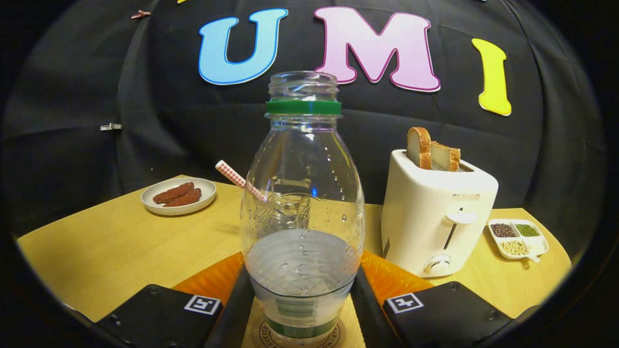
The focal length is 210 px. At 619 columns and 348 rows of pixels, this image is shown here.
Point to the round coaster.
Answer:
(301, 346)

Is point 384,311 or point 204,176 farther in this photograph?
point 204,176

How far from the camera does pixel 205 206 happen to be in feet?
1.35

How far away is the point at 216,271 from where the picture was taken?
10.2cm

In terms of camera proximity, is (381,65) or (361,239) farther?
(381,65)

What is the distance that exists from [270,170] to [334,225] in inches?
1.50

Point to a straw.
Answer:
(237, 179)

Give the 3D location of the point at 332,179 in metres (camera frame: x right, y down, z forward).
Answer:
(0.010, 0.003, 0.085)

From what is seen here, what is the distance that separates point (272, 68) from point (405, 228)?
1.766ft

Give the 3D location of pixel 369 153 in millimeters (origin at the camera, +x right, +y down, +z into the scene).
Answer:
(149, -58, 506)

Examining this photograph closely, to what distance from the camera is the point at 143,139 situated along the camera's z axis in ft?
2.24

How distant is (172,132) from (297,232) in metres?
0.81

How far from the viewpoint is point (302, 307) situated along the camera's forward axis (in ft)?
0.29

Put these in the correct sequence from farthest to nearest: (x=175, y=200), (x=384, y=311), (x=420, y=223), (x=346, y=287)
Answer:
(x=175, y=200), (x=420, y=223), (x=346, y=287), (x=384, y=311)

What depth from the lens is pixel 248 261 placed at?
0.310 ft

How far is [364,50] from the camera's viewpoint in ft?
1.41

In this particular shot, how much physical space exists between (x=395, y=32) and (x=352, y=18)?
126 millimetres

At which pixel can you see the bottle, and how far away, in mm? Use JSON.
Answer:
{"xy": [304, 208], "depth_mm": 83}

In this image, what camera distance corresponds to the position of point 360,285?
0.09 meters

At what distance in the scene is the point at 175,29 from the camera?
0.52 m
